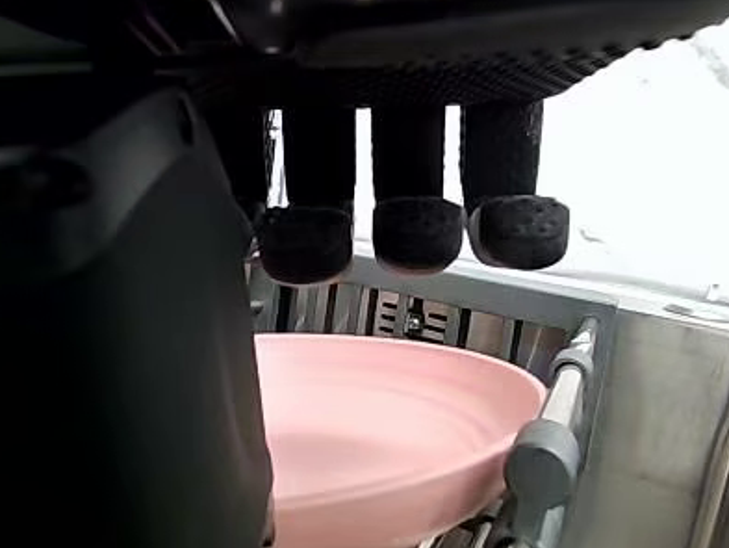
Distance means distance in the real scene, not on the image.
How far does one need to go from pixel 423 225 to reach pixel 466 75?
5.5cm

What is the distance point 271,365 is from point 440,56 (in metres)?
0.23

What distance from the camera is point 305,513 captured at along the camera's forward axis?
121 millimetres

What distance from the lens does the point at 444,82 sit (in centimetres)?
8.2

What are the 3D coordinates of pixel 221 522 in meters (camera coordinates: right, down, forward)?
(-0.014, 0.024, 0.055)

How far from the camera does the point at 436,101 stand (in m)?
0.10

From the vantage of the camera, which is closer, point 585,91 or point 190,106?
point 190,106

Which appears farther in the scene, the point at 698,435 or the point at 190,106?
the point at 698,435

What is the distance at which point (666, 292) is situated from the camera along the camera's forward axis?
15.64 inches

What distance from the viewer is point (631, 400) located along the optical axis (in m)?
0.27

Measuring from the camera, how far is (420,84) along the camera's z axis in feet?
0.27

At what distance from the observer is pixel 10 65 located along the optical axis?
0.05 m

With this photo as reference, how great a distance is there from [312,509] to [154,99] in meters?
0.10

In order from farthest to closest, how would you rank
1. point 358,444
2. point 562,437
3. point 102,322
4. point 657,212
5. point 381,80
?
point 657,212, point 358,444, point 562,437, point 381,80, point 102,322

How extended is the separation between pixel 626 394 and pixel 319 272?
0.21 meters

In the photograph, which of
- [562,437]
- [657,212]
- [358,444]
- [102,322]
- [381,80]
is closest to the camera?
[102,322]

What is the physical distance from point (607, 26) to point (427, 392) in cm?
21.2

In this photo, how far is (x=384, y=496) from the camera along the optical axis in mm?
128

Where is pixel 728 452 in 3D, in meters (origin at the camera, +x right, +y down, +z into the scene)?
(0.158, 0.077, 0.245)

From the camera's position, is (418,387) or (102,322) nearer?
(102,322)

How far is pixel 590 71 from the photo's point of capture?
77 mm

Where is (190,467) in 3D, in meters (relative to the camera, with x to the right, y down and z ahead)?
(-0.015, 0.017, 0.050)
